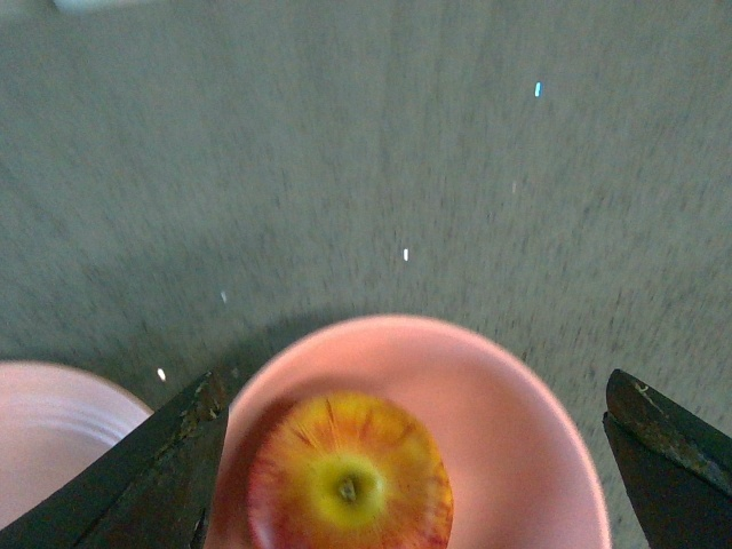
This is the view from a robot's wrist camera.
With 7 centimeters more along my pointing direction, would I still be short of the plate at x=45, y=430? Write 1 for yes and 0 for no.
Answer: 0
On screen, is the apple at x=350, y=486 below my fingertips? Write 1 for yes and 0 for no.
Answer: 1
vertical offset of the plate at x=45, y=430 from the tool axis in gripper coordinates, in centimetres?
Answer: 8.2 down
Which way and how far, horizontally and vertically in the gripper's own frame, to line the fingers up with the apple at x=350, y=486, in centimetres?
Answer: 1.3 left; 5.5 down
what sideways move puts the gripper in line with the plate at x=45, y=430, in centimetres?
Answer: 14.5 left
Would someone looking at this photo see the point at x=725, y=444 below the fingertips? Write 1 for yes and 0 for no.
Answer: 1
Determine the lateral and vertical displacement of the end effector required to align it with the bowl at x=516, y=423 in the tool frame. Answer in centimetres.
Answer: 4.8 right; 6.3 down
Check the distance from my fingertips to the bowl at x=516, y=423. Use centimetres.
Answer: 9.1
